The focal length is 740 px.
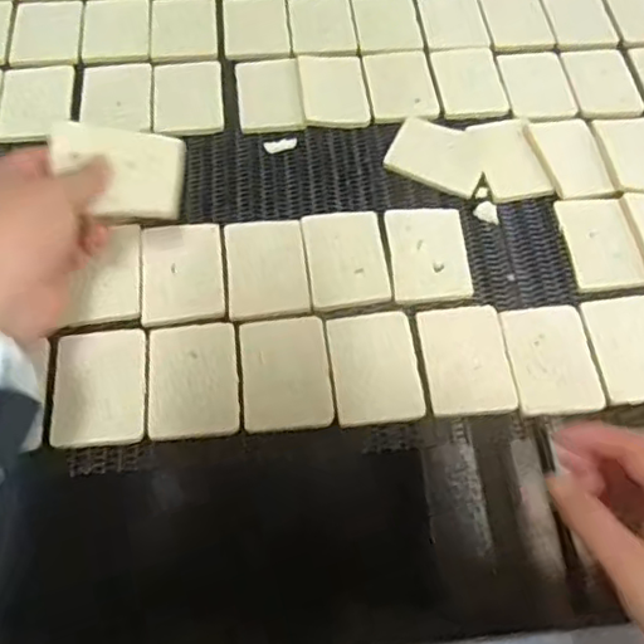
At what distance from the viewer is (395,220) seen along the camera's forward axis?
0.56 metres

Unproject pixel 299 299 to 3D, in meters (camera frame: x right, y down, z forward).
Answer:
(-0.015, -0.016, 0.526)

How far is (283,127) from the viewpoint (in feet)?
1.99

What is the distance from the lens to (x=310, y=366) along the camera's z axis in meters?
0.50

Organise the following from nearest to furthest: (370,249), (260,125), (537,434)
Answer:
(537,434) → (370,249) → (260,125)

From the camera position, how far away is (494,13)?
2.206 ft

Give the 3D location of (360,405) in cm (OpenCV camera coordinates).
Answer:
(2.5, 5.5, 49.1)

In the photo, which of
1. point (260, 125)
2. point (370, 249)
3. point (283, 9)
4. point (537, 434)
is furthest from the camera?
point (283, 9)

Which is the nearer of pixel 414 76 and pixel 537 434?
pixel 537 434

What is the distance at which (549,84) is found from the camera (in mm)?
632

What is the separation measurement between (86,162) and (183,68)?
21.6 cm

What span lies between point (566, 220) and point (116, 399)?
13.93 inches

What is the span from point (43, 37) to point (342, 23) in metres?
0.27

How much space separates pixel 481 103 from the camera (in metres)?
0.62

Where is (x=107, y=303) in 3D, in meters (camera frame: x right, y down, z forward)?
(-0.149, -0.013, 0.519)

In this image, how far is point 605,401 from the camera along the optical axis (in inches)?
19.48

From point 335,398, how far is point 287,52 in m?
0.33

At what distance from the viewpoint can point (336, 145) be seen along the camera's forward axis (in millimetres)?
601

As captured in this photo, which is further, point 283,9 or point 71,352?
point 283,9

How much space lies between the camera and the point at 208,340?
50.9cm

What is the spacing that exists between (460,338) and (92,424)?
25.0 cm

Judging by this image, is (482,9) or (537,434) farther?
(482,9)

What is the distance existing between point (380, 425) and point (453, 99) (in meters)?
0.30
